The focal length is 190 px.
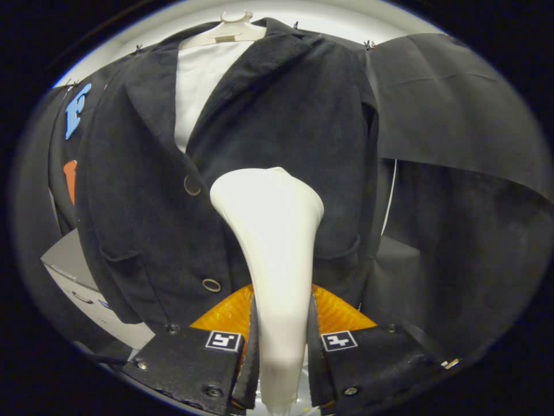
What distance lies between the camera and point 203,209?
6.45 inches

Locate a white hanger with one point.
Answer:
[226, 29]

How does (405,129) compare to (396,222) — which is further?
(396,222)

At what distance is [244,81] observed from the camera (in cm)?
14.5

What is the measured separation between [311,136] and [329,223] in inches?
4.09

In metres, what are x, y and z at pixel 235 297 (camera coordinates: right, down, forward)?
(-0.030, 0.071, 0.113)

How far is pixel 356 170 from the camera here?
18.3cm

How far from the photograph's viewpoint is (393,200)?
0.674 meters

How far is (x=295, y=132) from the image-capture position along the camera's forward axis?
17.2 centimetres

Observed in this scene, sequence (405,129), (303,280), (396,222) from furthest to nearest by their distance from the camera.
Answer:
(396,222), (405,129), (303,280)

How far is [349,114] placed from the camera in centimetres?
17.2

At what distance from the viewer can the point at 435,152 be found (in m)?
0.376

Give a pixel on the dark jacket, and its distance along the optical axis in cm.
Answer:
(281,115), 16.7 cm

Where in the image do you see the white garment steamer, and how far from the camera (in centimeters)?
(272, 242), 11.8 centimeters

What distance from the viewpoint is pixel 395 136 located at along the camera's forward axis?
0.524 metres

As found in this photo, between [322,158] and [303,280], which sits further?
[322,158]

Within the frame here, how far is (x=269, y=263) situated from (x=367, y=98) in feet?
0.803

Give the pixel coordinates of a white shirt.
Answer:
(200,81)

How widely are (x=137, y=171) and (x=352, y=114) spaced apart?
0.240 m

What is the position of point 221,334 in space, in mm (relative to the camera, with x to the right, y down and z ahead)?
(-27, 68, 64)

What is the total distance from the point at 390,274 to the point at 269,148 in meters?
0.822
